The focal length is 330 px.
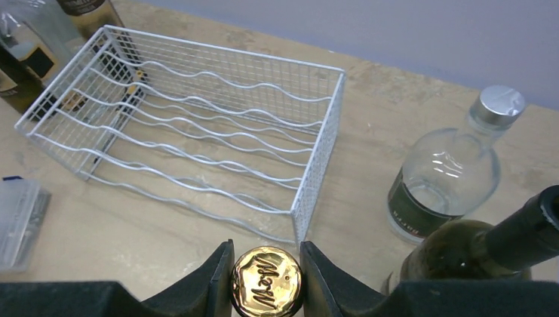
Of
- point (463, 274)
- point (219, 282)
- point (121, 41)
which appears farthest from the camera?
point (121, 41)

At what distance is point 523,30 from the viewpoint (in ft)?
1.56

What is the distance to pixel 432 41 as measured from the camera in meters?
0.55

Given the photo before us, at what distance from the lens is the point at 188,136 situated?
558 millimetres

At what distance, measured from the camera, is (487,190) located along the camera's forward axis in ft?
1.06

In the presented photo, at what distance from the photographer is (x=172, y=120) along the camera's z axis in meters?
0.58

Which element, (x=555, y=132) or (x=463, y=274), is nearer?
(x=463, y=274)

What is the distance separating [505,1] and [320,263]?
523 mm

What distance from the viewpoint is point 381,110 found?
56.2cm

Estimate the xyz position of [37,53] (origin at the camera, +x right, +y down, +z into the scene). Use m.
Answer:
(-0.348, -0.151, 0.462)

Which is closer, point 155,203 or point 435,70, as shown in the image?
point 155,203

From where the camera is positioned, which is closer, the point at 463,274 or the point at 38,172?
the point at 463,274

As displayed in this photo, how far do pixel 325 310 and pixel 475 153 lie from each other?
293mm

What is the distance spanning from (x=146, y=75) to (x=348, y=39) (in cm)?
39.1

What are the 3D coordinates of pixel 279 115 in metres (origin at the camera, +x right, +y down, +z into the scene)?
(0.000, -0.075, 0.569)

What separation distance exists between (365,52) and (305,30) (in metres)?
0.12

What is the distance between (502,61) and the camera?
20.62 inches

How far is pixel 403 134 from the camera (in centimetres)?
53.2

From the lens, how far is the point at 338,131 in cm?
52.9

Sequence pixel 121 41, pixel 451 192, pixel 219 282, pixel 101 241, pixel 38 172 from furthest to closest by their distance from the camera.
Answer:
1. pixel 38 172
2. pixel 121 41
3. pixel 101 241
4. pixel 451 192
5. pixel 219 282

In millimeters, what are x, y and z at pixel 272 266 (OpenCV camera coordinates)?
(-3, 40, 121)

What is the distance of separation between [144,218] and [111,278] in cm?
9.3

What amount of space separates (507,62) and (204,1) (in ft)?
1.91
